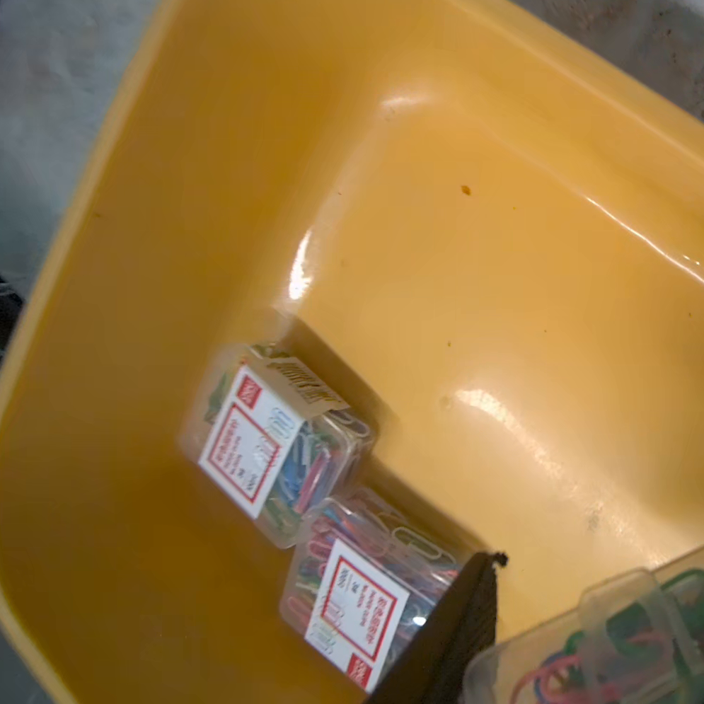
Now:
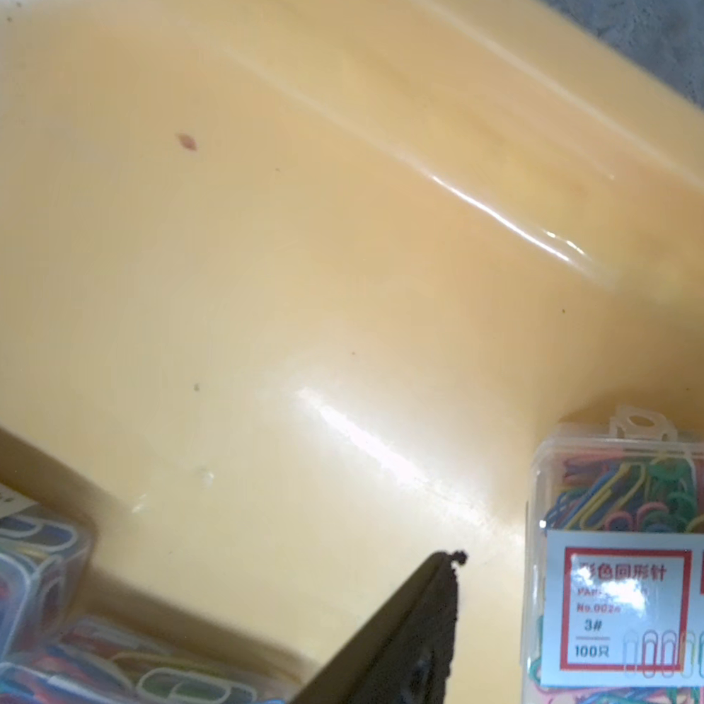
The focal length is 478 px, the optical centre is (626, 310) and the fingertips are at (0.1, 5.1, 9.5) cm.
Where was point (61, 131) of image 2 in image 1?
[403, 184]
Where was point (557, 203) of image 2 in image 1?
[692, 235]
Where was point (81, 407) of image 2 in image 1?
[384, 350]
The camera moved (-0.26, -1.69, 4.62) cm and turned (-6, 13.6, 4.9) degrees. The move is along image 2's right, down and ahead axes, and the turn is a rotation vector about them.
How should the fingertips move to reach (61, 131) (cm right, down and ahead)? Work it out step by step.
Same point in image 1: (403, 184)
Lens distortion: small
Without the rotation = (403, 184) rotated by (6, -13.6, -4.9) degrees = (217, 132)
Disparity in x = 217 - 61 = 156 px
Pixels from centre = 217 - 626 = -409 px
Depth = (focal length · move right - pixels from centre · move ahead) / disparity = (478 · (-0.26) - (-409) · 4.62) / 156 = (-124.28 - (-1889.58)) / 156 = 1765.3 / 156 = 11.3 cm
Right of the camera ≈ -13.4 cm
Down from the camera ≈ -3.9 cm
From the fingertips = (right, down, depth) - fingertips = (-13.4, -3.9, 11.3) - (0.1, 5.1, 9.5) = (-13.5, -9.0, 1.8) cm
Would closing now pinch that exact spot? no
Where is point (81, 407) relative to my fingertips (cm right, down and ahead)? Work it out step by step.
Same point in image 1: (384, 350)
Lens distortion: small
Without the rotation = (384, 350) rotated by (6, -13.6, -4.9) degrees = (224, 331)
Disparity in x = 224 - 81 = 143 px
Pixels from centre = 224 - 626 = -402 px
Depth = (focal length · move right - pixels from centre · move ahead) / disparity = (478 · (-0.26) - (-402) · 4.62) / 143 = (-124.28 - (-1857.24)) / 143 = 1732.96 / 143 = 12.1 cm
Right of the camera ≈ -13.9 cm
Down from the camera ≈ 2.3 cm
From the fingertips = (right, down, depth) - fingertips = (-13.9, 2.3, 12.1) - (0.1, 5.1, 9.5) = (-14.0, -2.8, 2.6) cm
Would closing now pinch that exact spot? no
